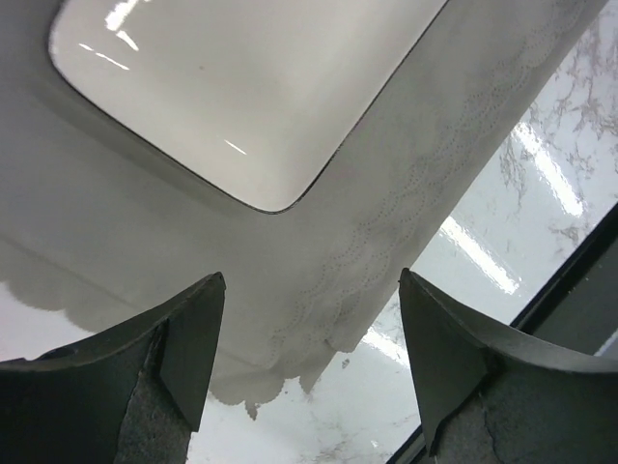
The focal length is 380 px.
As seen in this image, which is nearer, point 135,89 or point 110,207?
point 135,89

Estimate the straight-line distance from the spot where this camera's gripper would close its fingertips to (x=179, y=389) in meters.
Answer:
0.065

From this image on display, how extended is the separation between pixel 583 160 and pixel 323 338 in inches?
11.74

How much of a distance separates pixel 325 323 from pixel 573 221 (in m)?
0.277

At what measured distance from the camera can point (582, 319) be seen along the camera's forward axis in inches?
17.01

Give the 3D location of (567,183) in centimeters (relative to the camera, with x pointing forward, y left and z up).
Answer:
(36.1, -24.4, 4.9)

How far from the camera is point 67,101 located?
0.698 ft

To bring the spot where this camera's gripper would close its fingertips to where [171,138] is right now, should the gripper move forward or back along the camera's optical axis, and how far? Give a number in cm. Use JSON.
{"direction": "forward", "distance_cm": 6.9}

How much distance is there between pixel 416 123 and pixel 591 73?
0.594 feet

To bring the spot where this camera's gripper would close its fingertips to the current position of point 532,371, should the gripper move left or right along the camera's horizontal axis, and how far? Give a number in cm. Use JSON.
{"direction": "right", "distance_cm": 3.5}

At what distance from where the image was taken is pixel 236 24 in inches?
8.54

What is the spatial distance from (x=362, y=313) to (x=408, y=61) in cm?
19.6

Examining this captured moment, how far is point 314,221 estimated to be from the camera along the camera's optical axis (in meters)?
0.283

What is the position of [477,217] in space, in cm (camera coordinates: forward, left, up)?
(34.1, -14.7, 1.4)

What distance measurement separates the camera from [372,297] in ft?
1.034

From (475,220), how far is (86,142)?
30.8 centimetres

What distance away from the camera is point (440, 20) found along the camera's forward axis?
0.863ft

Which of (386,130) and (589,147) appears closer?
(386,130)

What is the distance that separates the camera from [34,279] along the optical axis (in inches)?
9.40

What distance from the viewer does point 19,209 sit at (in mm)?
223

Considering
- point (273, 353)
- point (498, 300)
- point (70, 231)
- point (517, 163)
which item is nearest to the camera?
point (70, 231)

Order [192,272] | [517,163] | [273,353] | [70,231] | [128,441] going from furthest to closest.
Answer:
[517,163] > [273,353] > [192,272] > [70,231] > [128,441]

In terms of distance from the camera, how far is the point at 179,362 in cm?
9.9

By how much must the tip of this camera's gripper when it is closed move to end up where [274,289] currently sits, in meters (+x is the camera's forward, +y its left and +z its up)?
(0.141, 0.029, -0.024)

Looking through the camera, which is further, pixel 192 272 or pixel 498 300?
pixel 498 300

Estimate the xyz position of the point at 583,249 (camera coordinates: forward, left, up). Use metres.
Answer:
(0.400, -0.288, -0.017)

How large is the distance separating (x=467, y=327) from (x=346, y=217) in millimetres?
203
